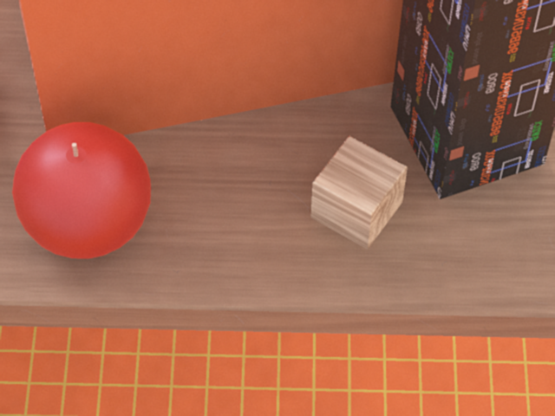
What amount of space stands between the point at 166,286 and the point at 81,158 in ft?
0.32

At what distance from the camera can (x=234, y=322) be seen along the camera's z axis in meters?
0.95

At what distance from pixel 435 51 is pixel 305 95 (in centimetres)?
13.6

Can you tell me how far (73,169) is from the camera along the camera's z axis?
898mm

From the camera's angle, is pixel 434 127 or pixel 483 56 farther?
pixel 434 127

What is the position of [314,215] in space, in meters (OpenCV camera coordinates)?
(0.022, 0.004, 0.964)

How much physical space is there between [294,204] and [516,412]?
0.86m

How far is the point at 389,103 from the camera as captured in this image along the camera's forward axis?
101.5 cm

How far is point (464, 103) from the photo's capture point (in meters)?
0.89

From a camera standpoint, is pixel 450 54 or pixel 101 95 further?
pixel 101 95

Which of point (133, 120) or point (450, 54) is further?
point (133, 120)

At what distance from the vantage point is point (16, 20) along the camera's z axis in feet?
3.44

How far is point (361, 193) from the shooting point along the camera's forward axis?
0.93 m

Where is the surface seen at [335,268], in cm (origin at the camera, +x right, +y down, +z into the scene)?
(3.4, 3.6, 95.0)

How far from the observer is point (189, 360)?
1792 mm

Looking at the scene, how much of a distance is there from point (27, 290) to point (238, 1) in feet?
0.69

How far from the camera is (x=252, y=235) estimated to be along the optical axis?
96.2 cm

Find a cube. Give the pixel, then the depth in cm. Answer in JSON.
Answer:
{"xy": [358, 191], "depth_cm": 93.1}
